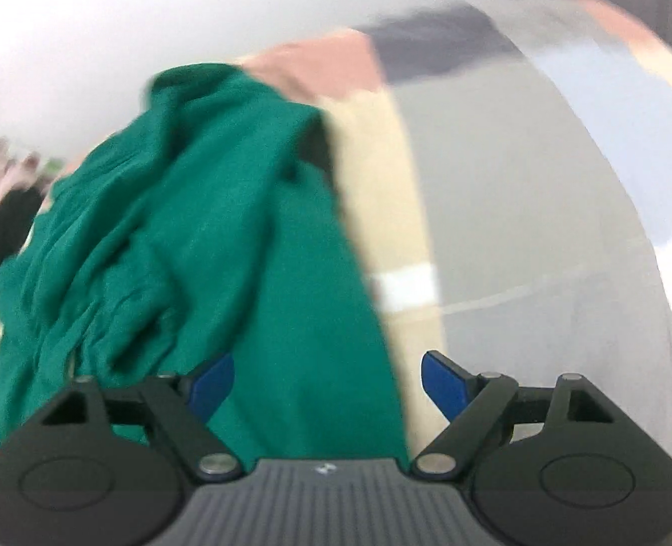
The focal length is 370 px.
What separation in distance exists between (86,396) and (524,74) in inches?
15.30

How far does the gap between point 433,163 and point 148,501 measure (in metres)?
0.278

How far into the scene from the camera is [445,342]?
0.202m

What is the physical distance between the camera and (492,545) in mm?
38

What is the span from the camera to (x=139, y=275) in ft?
0.908

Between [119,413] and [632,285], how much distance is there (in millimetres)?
259

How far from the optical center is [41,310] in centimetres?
27.8

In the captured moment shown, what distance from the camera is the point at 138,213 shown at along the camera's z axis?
1.068 feet

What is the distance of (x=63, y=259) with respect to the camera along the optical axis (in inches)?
11.25

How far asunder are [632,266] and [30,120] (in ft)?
7.549

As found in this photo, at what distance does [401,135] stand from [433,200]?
0.083 meters

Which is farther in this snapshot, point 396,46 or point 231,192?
point 396,46

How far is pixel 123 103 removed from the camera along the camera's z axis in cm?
145.5

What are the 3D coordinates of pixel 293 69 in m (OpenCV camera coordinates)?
(-0.054, -0.262, 0.429)

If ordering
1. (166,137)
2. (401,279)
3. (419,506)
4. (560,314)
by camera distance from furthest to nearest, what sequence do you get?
1. (166,137)
2. (401,279)
3. (560,314)
4. (419,506)

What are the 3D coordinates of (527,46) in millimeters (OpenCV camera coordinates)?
(202, -238, 302)

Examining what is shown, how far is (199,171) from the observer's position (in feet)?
1.089

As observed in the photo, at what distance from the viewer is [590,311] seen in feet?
0.596

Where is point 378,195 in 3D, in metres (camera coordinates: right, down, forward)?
(0.031, -0.058, 0.274)

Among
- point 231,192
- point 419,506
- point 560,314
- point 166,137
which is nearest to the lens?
point 419,506

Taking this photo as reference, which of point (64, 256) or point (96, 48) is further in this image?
point (96, 48)

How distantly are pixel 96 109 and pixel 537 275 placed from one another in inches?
77.65

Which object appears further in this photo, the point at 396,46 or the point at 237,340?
the point at 396,46
